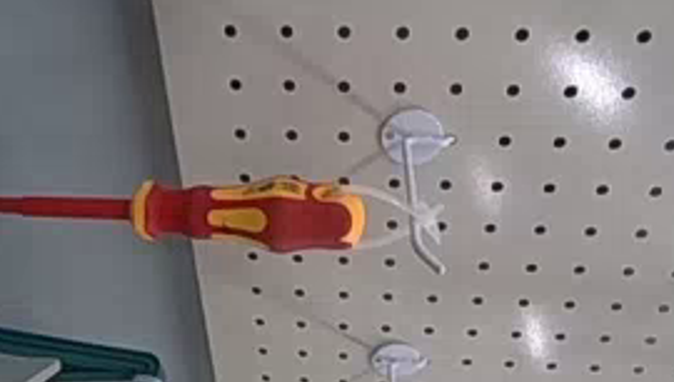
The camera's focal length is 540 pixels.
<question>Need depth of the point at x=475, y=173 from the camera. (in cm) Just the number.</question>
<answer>30.4</answer>
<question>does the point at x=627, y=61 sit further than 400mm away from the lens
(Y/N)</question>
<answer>N.</answer>
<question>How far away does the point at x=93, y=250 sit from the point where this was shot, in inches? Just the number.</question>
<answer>15.5</answer>
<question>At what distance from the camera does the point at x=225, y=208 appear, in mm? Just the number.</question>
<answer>229</answer>
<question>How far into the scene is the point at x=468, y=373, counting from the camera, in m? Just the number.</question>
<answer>0.393</answer>
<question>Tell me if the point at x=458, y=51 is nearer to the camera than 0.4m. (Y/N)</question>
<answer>Y.</answer>
